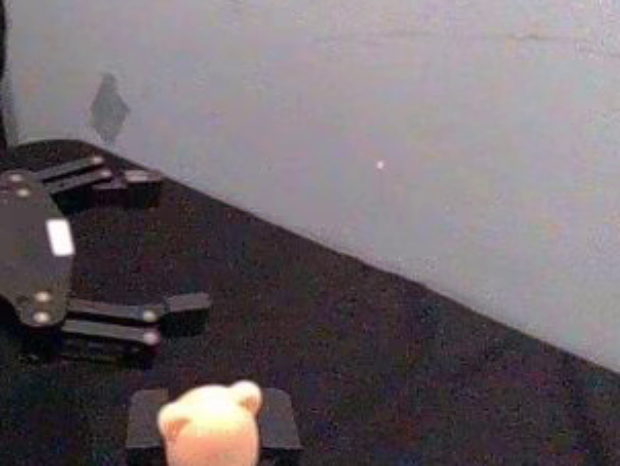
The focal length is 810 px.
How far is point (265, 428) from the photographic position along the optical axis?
15.0 centimetres

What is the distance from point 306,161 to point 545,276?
0.632ft

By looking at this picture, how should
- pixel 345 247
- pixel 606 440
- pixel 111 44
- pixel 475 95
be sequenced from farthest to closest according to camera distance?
pixel 111 44 > pixel 345 247 > pixel 475 95 > pixel 606 440

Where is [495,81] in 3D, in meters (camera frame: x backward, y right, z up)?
(-0.492, 0.107, 0.090)

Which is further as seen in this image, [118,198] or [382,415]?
[382,415]

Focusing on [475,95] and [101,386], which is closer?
[101,386]

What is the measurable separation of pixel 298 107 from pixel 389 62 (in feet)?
0.304

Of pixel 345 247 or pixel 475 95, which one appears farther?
pixel 345 247

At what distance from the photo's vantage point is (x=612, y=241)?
478 millimetres

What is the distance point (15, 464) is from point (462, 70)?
33.8cm

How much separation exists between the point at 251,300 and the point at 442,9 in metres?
0.222

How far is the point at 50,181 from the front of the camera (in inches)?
13.96

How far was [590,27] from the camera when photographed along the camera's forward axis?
17.48 inches

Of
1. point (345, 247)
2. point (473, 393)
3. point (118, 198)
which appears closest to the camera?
point (118, 198)

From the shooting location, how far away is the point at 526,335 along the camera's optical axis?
20.38 inches

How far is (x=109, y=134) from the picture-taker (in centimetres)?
79.5

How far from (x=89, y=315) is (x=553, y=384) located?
277 mm

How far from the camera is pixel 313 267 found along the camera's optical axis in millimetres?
590

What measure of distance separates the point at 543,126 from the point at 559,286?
0.317 feet

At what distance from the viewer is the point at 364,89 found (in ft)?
1.831

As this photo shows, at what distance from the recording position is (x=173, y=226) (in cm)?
64.7

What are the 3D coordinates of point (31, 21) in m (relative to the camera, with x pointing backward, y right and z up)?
(-0.836, -0.303, 0.231)

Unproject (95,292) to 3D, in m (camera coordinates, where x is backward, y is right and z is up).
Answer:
(-0.558, -0.151, -0.042)
